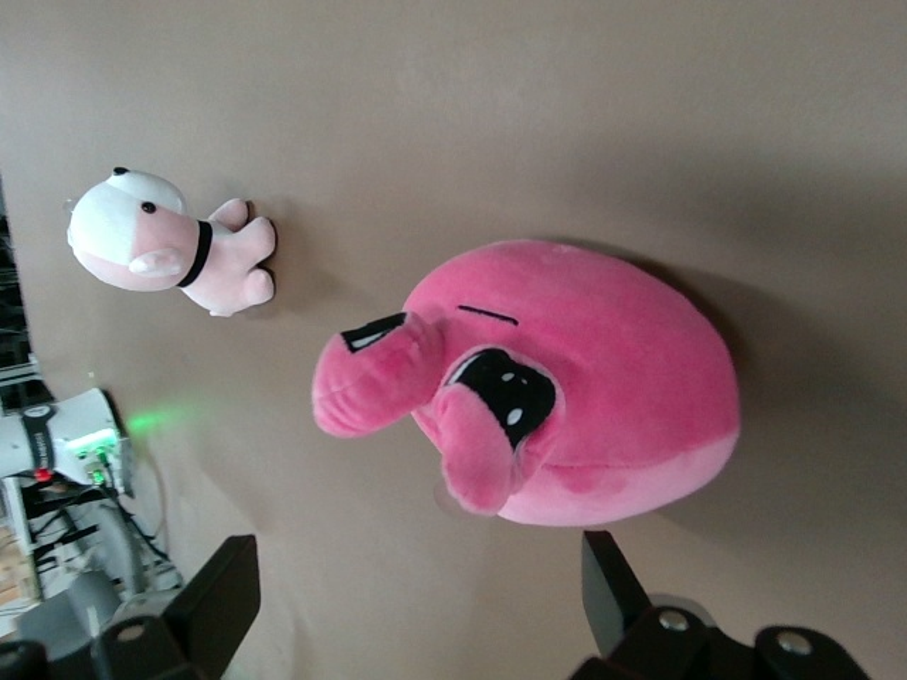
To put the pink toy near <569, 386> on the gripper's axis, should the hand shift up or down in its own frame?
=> Up.
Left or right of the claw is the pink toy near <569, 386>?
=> Right.
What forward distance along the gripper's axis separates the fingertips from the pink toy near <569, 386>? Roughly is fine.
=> Approx. 0.05 m.
